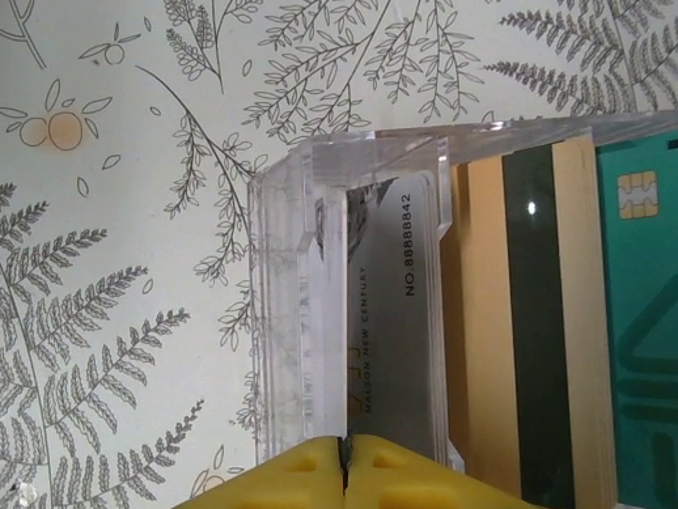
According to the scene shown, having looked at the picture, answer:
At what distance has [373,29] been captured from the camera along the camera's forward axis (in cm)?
17.8

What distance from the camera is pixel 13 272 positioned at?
0.531ft

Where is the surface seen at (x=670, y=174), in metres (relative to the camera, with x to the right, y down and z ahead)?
(0.078, -0.019, 0.119)

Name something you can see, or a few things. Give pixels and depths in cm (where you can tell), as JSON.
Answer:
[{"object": "clear tray", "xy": [287, 322]}, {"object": "credit cards", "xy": [666, 348], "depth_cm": 11.8}]

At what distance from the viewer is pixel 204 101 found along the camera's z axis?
0.171 meters

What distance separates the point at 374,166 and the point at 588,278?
0.191 feet

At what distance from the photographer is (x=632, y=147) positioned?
0.125 meters

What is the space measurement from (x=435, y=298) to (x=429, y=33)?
0.106 meters

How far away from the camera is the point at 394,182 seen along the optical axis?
5.03 inches

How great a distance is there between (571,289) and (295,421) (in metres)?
0.085

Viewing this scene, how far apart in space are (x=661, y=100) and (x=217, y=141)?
0.518 ft

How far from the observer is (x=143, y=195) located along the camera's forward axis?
16.7 cm

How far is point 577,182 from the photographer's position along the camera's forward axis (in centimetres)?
11.7

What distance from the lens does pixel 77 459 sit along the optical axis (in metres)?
0.158

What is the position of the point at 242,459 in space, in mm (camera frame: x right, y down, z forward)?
(-31, 66, 162)

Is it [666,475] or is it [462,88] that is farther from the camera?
[462,88]

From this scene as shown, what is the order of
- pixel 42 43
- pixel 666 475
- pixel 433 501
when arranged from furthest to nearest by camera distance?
pixel 42 43, pixel 666 475, pixel 433 501

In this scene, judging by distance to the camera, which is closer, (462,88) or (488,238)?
(488,238)
